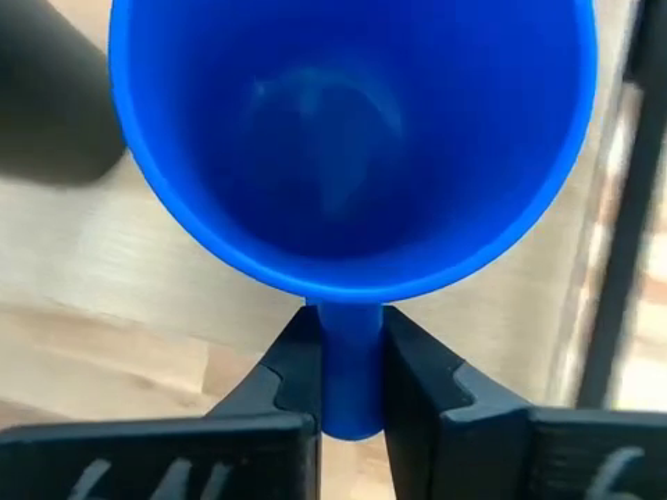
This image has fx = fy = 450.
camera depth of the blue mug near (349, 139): 5.8 inches.
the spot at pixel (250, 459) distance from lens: 1.4 inches.
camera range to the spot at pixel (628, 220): 5.3 inches.
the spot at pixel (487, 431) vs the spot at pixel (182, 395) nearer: The spot at pixel (487, 431).
